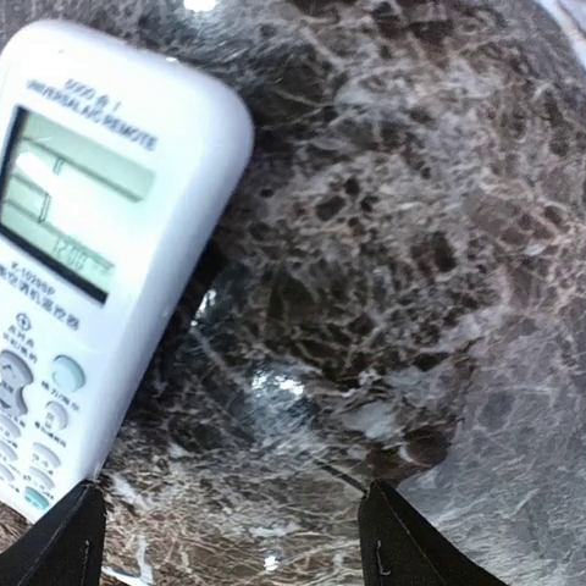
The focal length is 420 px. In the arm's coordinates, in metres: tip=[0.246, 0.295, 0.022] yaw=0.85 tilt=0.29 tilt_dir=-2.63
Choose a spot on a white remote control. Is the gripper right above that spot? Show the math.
White remote control: pixel (112, 151)
Going straight down, the gripper lands at: (244, 478)
Gap right in the picture ~ -0.014 m
Gap up in the picture ~ 0.081 m
Picture right, in the arm's axes = (cos(yaw), sin(yaw)) = (cos(0.85), sin(0.85)) = (0.660, 0.751)
Picture up, in the arm's axes = (-sin(yaw), cos(yaw)) = (-0.751, 0.660)
Move = gap right * picture right + gap up * picture up = -0.014 * (0.660, 0.751) + 0.081 * (-0.751, 0.660) = (-0.070, 0.043) m
Target = tip + move = (0.246, 0.295) + (-0.070, 0.043) = (0.176, 0.338) m
Distance to move = sqrt((-0.070)**2 + 0.043**2) = 0.082 m
Lined up (within 0.02 m)? 0.082 >= 0.02, so no
